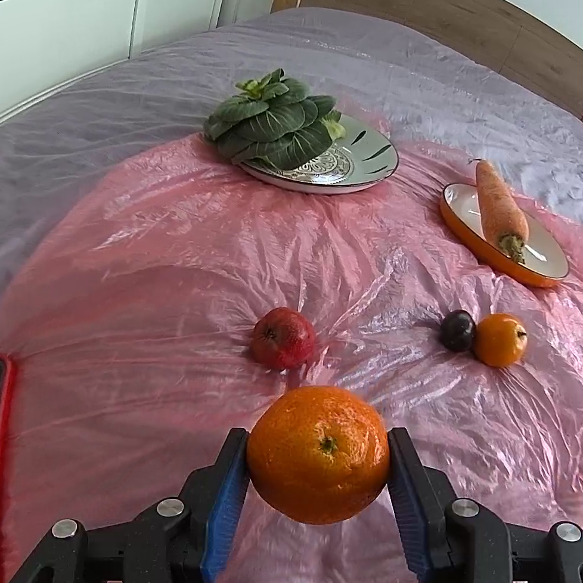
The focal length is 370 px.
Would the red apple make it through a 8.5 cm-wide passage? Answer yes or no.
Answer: yes
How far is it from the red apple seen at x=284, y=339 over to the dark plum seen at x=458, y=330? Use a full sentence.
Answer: The red apple and the dark plum are 12.2 cm apart.
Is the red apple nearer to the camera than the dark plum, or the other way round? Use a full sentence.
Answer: Of the dark plum and the red apple, the one in front from the camera's view is the red apple.
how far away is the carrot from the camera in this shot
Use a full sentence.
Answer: The carrot is at a depth of 31.3 cm.
